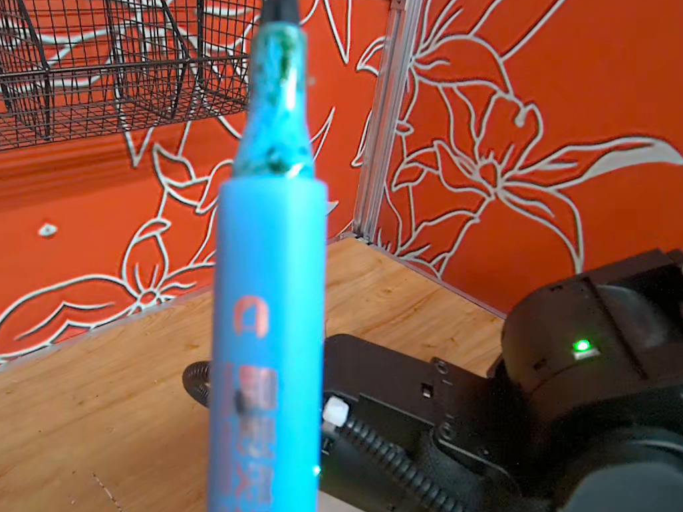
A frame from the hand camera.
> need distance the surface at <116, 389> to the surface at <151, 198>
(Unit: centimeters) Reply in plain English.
Measured point to point, the surface at <116, 389> and the surface at <151, 198> are 23.9 cm apart.
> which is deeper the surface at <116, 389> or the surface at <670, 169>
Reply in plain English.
Out of the surface at <116, 389> and the surface at <670, 169>, the one further from the camera is the surface at <670, 169>.
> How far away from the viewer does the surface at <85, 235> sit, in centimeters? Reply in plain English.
The surface at <85, 235> is at a depth of 50.9 cm.
